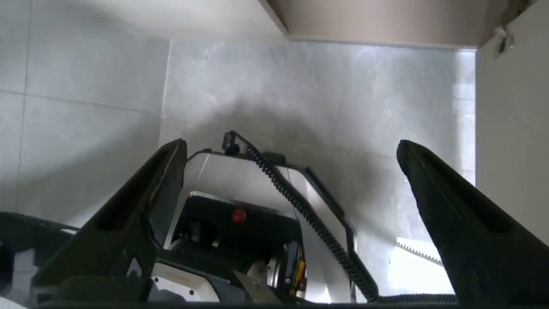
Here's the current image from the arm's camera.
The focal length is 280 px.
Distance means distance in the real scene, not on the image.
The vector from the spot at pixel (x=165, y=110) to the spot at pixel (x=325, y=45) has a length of 546 mm.
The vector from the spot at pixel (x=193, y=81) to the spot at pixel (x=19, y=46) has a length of 422 mm.
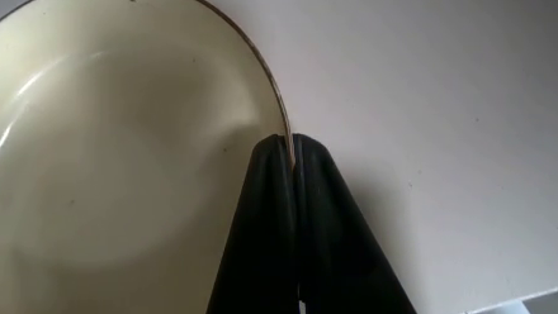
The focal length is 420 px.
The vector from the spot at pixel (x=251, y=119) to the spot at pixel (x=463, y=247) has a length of 89 mm.
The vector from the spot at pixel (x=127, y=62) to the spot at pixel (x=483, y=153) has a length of 142 mm.
